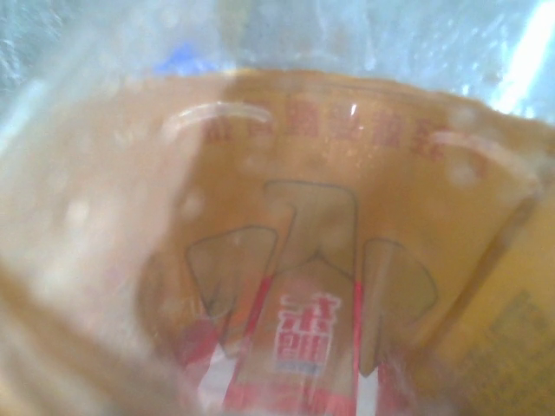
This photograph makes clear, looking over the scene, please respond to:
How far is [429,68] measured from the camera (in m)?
0.14

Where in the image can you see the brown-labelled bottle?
(321, 260)

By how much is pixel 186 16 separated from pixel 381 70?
87 millimetres

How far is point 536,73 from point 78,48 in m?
0.20

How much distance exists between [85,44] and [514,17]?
0.18m

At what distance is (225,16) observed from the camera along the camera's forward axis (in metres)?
0.14

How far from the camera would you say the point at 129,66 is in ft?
0.52

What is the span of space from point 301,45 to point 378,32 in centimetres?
3.1

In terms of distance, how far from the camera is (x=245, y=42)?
14.6 centimetres

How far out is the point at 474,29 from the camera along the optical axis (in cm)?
13.1

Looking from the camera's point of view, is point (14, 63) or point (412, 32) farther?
point (14, 63)

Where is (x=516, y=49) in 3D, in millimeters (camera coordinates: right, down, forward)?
(94, -61, 130)

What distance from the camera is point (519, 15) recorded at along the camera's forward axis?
0.13 meters

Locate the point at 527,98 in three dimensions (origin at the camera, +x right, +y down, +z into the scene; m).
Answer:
(0.100, -0.043, 0.133)

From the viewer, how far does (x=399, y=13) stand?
13.3 cm

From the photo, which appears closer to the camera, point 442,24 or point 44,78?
point 442,24

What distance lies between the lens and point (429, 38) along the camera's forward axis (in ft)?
0.44
